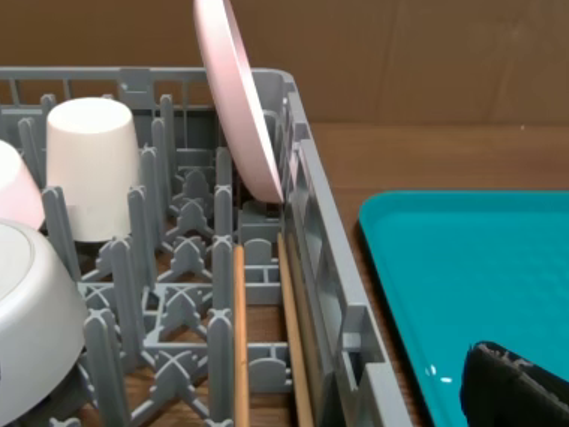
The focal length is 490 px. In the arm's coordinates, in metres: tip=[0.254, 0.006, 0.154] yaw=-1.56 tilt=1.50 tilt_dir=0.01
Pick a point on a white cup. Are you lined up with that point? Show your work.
White cup: at (92, 135)
Going straight down, the gripper lands: below the picture
Offset right in the picture ~ -0.090 m
Offset up in the picture ~ 0.221 m
Picture right, in the arm's axes = (cos(yaw), sin(yaw)) = (cos(-1.56), sin(-1.56)) = (0.011, -1.000)
Picture up, in the arm's axes = (-sin(yaw), cos(yaw)) = (1.000, 0.011)
Move = offset right * picture right + offset up * picture up = -0.090 * (0.011, -1.000) + 0.221 * (1.000, 0.011) = (0.220, 0.092) m
New position = tip + move = (0.254, 0.006) + (0.220, 0.092) = (0.474, 0.098) m
Length of the move = sqrt(0.220**2 + 0.092**2) = 0.238 m
Lined up (within 0.02 m)? 0.238 >= 0.02, so no
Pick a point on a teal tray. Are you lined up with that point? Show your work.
Teal tray: at (562, 274)
Going straight down, the gripper lands: below the picture
Offset right in the picture ~ 0.251 m
Offset up in the picture ~ 0.217 m
Picture right, in the arm's axes = (cos(yaw), sin(yaw)) = (cos(-1.56), sin(-1.56)) = (0.011, -1.000)
Picture up, in the arm's axes = (-sin(yaw), cos(yaw)) = (1.000, 0.011)
Move = offset right * picture right + offset up * picture up = 0.251 * (0.011, -1.000) + 0.217 * (1.000, 0.011) = (0.220, -0.249) m
New position = tip + move = (0.254, 0.006) + (0.220, -0.249) = (0.474, -0.243) m
Length of the move = sqrt(0.220**2 + (-0.249)**2) = 0.332 m
Lined up (within 0.02 m)? 0.332 >= 0.02, so no
